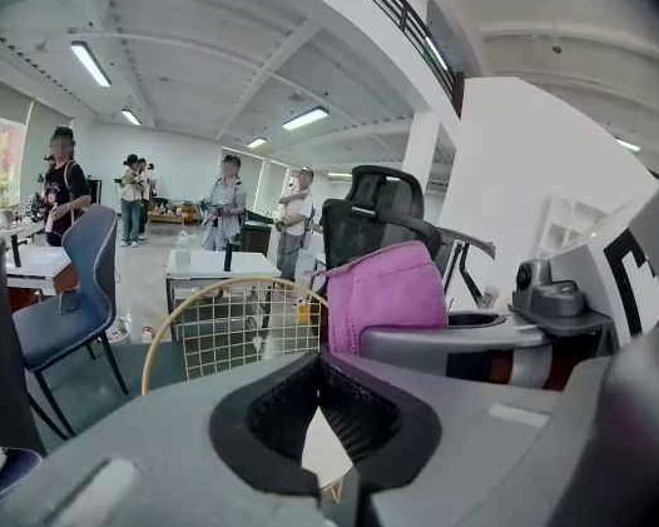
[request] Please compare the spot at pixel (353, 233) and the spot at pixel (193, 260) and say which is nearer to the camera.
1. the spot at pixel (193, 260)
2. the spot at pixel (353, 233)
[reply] 2
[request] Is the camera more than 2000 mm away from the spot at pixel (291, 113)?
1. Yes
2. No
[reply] 1
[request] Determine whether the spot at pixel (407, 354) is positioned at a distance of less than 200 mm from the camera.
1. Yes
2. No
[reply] 1
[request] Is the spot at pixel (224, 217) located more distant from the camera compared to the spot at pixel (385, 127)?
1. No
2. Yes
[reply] 1
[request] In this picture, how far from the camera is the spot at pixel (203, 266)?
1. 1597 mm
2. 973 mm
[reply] 2
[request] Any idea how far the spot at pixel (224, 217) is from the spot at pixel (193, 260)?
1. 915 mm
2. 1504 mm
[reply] 1
